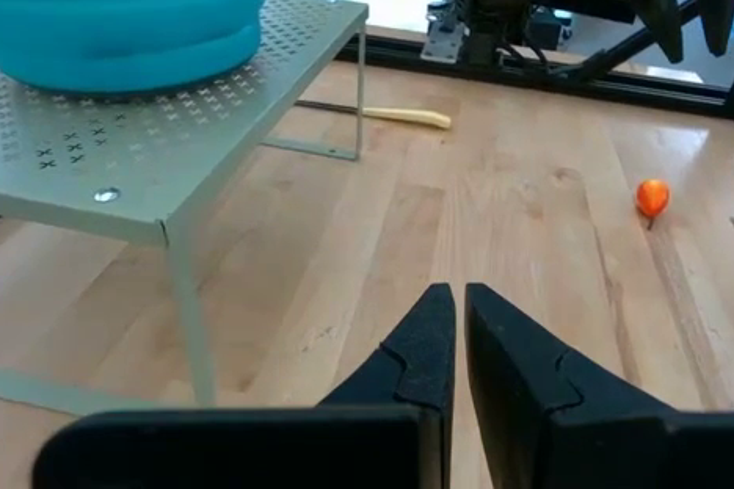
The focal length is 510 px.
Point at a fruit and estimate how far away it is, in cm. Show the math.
Position in the image: (653, 199)
Edge pixels: (652, 179), (652, 221)
Size in the image = 221 − 179 = 42 px
Actual size ≈ 4.0 cm
Depth = focal length × actual size ÷ size in the image = 510 × 4.0 ÷ 42 = 48.6 cm
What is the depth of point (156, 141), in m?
0.23
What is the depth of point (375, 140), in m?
0.56
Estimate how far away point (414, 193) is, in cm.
48.6
